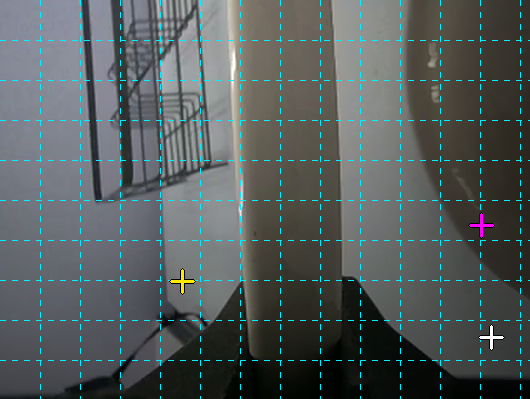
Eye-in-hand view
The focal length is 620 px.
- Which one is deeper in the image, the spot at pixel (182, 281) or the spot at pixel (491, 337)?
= spot at pixel (182, 281)
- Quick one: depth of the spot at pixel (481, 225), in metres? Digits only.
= 0.270
